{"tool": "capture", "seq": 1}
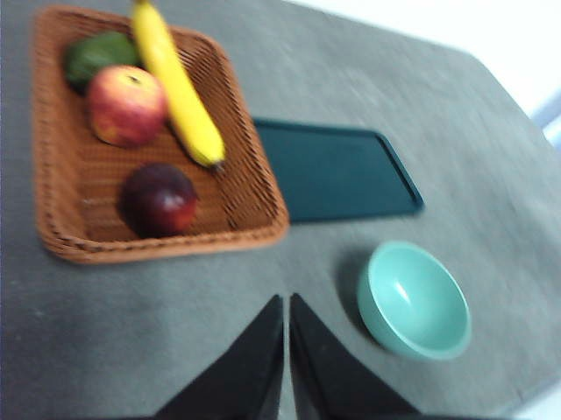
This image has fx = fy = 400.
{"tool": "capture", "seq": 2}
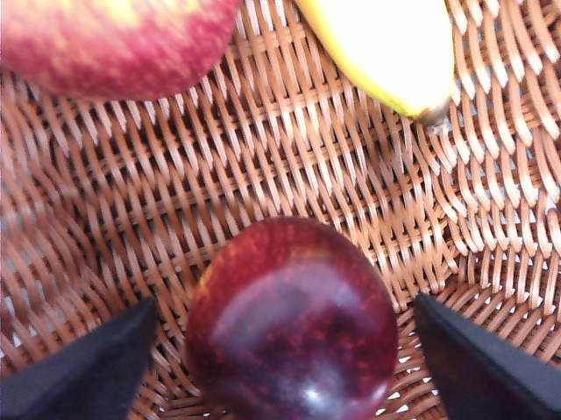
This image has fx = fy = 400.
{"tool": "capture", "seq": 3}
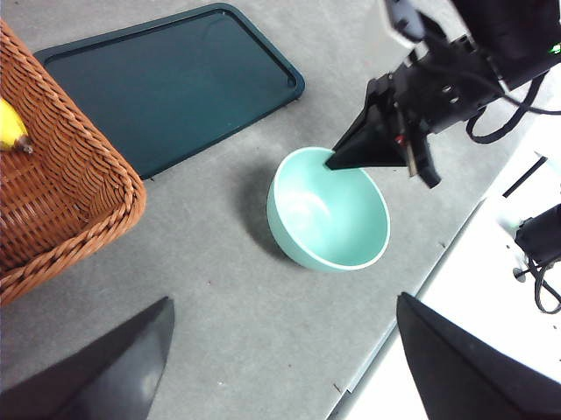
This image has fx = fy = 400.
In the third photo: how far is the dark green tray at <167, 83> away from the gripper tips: 0.367 meters.
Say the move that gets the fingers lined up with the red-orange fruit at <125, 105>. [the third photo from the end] Left by 0.142 meters, up by 0.035 meters.
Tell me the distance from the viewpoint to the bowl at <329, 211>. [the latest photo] 0.415 meters.
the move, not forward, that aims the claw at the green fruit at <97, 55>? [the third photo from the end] Left by 0.181 meters, up by 0.077 meters.
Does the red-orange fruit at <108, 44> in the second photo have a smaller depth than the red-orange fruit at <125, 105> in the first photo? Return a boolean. True
